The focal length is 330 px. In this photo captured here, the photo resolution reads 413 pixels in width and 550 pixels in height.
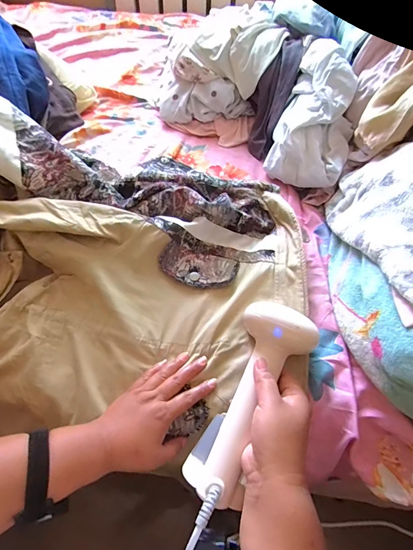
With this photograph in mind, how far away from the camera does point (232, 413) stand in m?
0.380

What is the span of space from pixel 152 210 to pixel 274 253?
0.224 m

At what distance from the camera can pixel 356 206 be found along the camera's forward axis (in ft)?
1.768

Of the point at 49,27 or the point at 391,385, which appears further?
the point at 49,27

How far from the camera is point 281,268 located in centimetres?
54.1

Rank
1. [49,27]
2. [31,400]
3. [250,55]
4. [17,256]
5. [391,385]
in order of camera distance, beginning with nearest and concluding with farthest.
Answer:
[391,385] → [31,400] → [17,256] → [250,55] → [49,27]

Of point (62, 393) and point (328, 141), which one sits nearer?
point (62, 393)

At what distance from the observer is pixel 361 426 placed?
1.432 feet

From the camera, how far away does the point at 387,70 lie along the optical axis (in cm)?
58.9

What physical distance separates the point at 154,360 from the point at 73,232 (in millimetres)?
232

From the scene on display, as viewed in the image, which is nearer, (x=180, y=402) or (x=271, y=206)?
(x=180, y=402)

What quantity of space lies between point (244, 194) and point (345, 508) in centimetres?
82.0

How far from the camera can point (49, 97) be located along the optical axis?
74.8cm

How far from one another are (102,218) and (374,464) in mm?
523

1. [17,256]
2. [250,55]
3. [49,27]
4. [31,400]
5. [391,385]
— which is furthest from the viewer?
[49,27]

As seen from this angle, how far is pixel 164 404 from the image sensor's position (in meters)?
0.431

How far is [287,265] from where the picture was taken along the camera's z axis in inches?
21.32

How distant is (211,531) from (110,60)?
1173mm

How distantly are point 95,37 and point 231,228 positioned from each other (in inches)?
37.19

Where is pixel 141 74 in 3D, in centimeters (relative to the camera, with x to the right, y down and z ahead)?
(-19.0, -58.2, 96.6)

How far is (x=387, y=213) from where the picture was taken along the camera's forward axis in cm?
47.6

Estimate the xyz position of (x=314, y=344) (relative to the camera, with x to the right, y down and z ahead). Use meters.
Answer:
(0.130, 0.083, 0.400)

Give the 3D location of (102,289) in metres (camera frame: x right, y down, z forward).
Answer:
(-0.160, 0.023, 0.514)
